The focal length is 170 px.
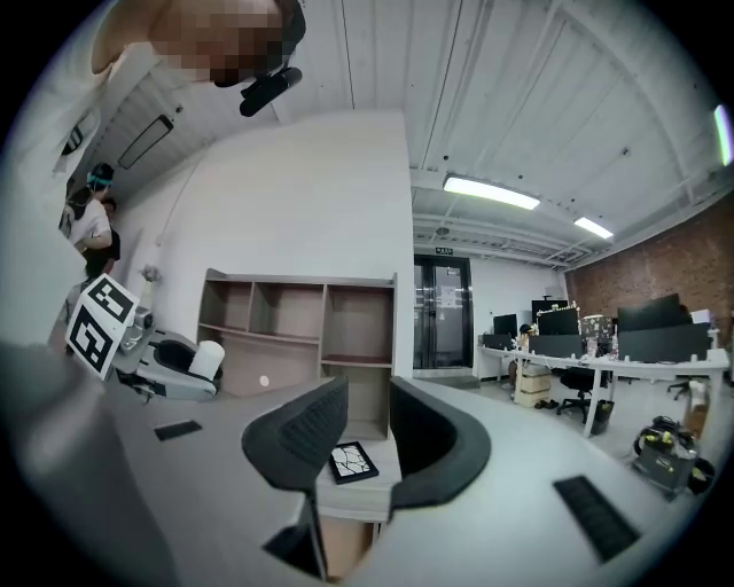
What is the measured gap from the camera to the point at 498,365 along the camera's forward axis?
305.6cm

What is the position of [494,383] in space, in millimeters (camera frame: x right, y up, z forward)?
(2614, -1903, 2852)

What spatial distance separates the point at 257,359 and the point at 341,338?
0.419 m

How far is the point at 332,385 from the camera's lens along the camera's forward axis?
95 millimetres

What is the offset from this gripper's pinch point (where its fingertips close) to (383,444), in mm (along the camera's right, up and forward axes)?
(59, -464, 364)

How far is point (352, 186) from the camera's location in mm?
863

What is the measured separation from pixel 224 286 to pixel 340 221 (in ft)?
2.220

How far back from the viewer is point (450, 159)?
1560mm

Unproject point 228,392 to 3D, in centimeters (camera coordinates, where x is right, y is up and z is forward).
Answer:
(-70.6, -51.3, 65.9)

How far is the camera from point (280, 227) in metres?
0.823

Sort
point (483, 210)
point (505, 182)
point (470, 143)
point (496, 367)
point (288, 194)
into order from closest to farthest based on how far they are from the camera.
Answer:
point (288, 194)
point (470, 143)
point (505, 182)
point (483, 210)
point (496, 367)

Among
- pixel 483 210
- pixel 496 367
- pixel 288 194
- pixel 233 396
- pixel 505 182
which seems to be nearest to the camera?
pixel 233 396

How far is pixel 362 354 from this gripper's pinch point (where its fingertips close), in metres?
0.625

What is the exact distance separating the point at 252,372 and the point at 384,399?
2.025ft

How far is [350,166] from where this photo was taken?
898 millimetres

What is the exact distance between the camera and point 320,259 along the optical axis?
0.778 m

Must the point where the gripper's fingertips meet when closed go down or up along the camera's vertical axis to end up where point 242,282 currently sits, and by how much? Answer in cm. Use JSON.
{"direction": "up", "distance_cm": 9.2}

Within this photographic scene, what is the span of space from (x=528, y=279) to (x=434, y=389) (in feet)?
16.869

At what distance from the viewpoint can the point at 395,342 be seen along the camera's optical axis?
1.877ft

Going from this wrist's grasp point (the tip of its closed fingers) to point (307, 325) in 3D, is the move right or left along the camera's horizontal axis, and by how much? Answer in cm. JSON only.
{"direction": "left", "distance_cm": 25.7}

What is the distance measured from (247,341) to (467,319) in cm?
382.2

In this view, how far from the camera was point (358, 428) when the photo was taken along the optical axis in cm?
56.8

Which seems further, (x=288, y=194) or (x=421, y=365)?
(x=421, y=365)

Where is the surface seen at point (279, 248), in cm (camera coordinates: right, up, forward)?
(-44.7, 21.8, 79.8)

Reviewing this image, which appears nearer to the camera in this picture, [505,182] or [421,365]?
[505,182]

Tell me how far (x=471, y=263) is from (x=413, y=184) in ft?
8.643
